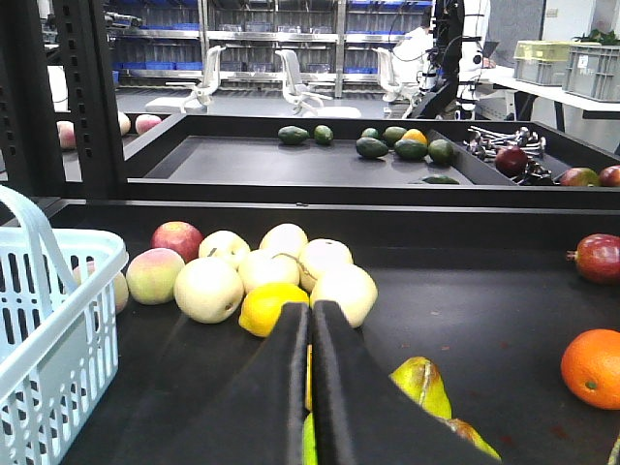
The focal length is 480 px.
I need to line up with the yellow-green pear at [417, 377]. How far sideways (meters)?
Estimate: 0.095 meters right.

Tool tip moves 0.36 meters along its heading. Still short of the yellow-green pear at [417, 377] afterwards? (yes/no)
no

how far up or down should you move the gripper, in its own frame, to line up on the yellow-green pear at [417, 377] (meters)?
It's 0.202 meters down in the gripper's frame.

